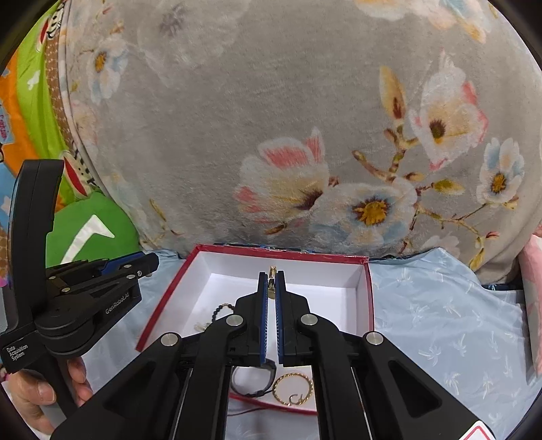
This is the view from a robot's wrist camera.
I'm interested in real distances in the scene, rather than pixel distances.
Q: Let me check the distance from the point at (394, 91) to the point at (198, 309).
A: About 0.513 metres.
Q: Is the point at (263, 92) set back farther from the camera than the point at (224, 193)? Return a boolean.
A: False
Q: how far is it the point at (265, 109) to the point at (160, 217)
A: About 0.376 metres.
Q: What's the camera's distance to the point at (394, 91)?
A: About 0.216 metres.
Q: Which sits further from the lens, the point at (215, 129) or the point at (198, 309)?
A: The point at (198, 309).
